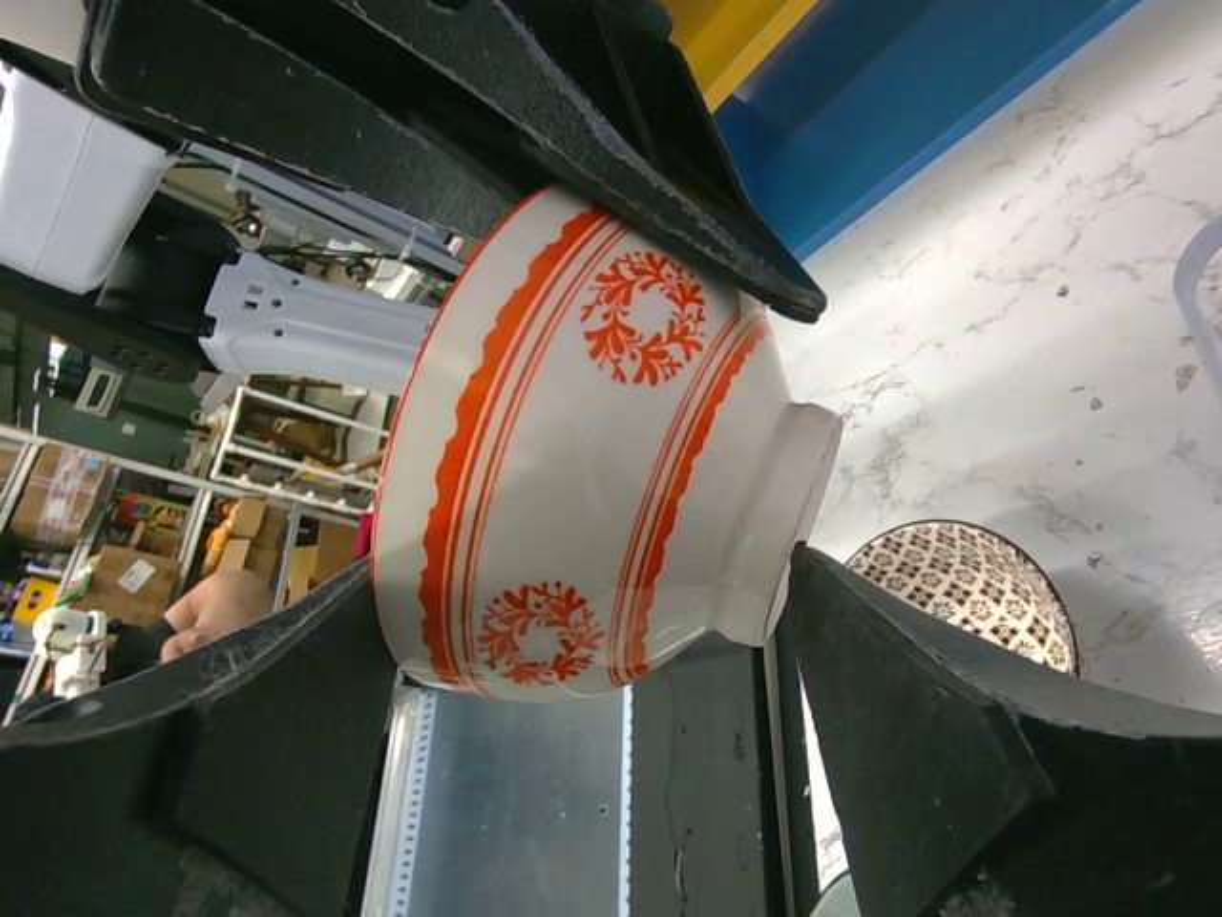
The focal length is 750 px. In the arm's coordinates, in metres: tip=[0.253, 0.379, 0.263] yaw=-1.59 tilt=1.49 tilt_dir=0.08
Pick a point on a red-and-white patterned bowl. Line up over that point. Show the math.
Red-and-white patterned bowl: pixel (604, 472)
Spot straight below the gripper: (1128, 736)
Gap right in the picture ≈ 0.030 m, ignoring height (the point only appears left of the landing spot because of the viewpoint)
Gap up in the picture ≈ -0.003 m
Picture right, in the arm's axes = (cos(yaw), sin(yaw)) = (cos(-1.59), sin(-1.59)) = (-0.019, -1.000)
Picture up, in the arm's axes = (-sin(yaw), cos(yaw)) = (1.000, -0.019)
Move = gap right · picture right + gap up · picture up = 0.030 · (-0.019, -1.000) + (-0.003) · (1.000, -0.019) = (-0.004, -0.030) m
Target = tip + move = (0.253, 0.379) + (-0.004, -0.030) = (0.249, 0.349) m
Length of the move = √((-0.004)² + (-0.030)²) = 0.030 m
Lined up before moving (within 0.02 m)? 0.030 ≥ 0.02, so no
